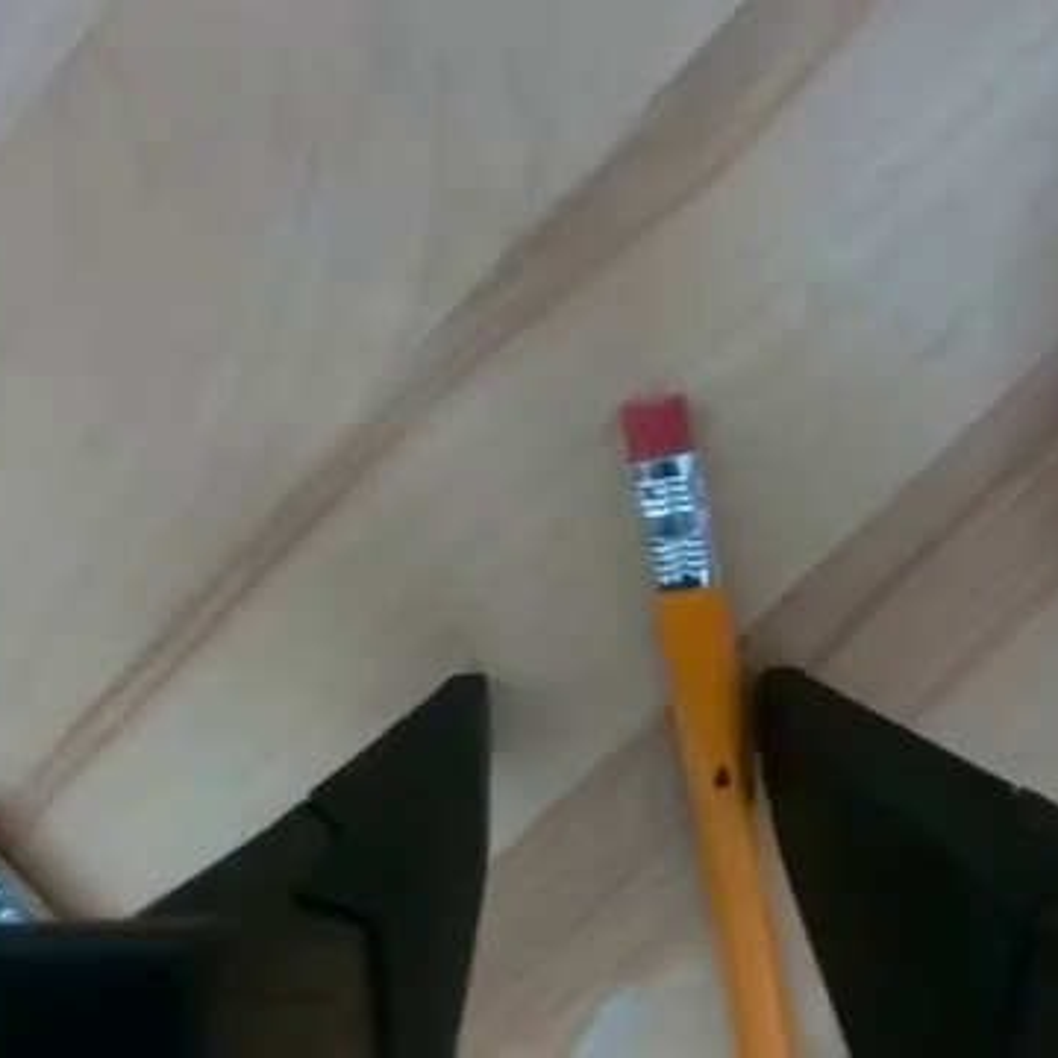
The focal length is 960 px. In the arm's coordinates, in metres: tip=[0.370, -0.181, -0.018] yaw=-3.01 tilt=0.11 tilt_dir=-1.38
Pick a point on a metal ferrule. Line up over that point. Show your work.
Metal ferrule: at (671, 536)
Going straight down, the gripper lands at: (618, 705)
Gap right in the image ≈ 0.003 m
Gap up in the image ≈ 0.023 m
Image right, in the arm's axes = (cos(yaw), sin(yaw)) = (cos(-3.01), sin(-3.01)) = (-0.991, -0.131)
Image up, in the arm's axes = (-sin(yaw), cos(yaw)) = (0.131, -0.991)
Move = gap right × image right + gap up × image up = 0.003 × (-0.991, -0.131) + 0.023 × (0.131, -0.991) = (0.000, -0.023) m
Goal = tip + move = (0.370, -0.181) + (0.000, -0.023) = (0.370, -0.204) m
Distance to move = √(0.000² + (-0.023)²) = 0.023 m
Already lined up (within 0.02 m)? 0.023 ≥ 0.02, so no
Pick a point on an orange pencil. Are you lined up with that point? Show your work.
Orange pencil: at (715, 777)
Going straight down, the gripper lands at: (618, 705)
Gap right in the image ≈ 0.008 m
Gap up in the image ≈ 0.000 m
Image right, in the arm's axes = (cos(yaw), sin(yaw)) = (cos(-3.01), sin(-3.01)) = (-0.991, -0.131)
Image up, in the arm's axes = (-sin(yaw), cos(yaw)) = (0.131, -0.991)
Move = gap right × image right + gap up × image up = 0.008 × (-0.991, -0.131) + 0.000 × (0.131, -0.991) = (-0.008, -0.001) m
Goal = tip + move = (0.370, -0.181) + (-0.008, -0.001) = (0.362, -0.182) m
Distance to move = √((-0.008)² + (-0.001)²) = 0.008 m
Lined up (within 0.02 m)? 0.008 < 0.02, so yes
